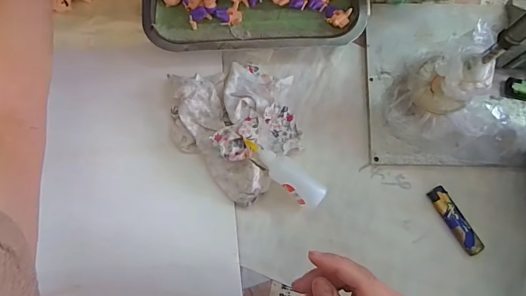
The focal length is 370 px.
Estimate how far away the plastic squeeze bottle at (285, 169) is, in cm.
40.9
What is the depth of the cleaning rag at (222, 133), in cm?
42.5
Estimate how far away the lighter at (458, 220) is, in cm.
40.9
